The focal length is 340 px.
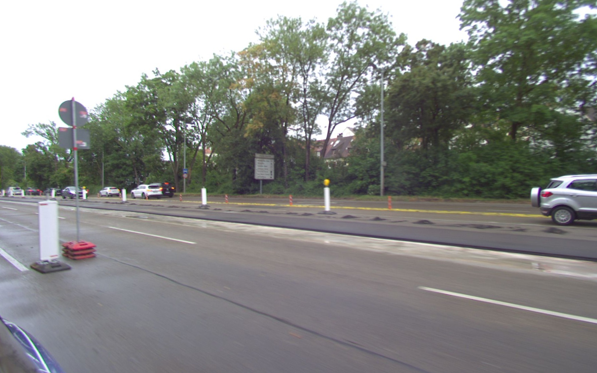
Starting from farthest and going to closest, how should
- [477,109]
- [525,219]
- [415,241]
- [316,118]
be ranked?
[316,118]
[477,109]
[525,219]
[415,241]

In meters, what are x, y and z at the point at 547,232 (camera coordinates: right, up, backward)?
(6.97, -1.26, -9.35)

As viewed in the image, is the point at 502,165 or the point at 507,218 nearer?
the point at 507,218

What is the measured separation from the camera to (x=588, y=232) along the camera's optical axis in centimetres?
919

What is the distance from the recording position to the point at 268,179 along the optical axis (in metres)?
36.1

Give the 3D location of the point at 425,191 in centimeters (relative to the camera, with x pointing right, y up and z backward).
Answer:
(953, -32, -2500)

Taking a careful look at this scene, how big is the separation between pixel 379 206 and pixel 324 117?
1501 cm

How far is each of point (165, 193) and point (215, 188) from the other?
235 inches

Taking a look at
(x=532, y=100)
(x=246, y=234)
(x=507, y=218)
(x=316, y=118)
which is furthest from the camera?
(x=316, y=118)

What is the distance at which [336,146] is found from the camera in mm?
79769

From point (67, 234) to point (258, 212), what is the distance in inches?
366

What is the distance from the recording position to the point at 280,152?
35366 millimetres

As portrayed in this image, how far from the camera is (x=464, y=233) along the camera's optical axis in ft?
31.7

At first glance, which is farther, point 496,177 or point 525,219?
point 496,177

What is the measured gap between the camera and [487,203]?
20453 millimetres

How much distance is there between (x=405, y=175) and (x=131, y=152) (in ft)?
156

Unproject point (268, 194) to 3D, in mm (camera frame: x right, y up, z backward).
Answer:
(-3125, -766, -35540)

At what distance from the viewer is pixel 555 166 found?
784 inches

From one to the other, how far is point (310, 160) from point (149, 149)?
35832 mm

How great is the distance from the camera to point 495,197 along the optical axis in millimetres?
21486

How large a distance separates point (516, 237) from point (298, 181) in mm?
25729

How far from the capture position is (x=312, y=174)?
3375 centimetres

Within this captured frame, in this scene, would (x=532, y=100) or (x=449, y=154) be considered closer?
(x=532, y=100)
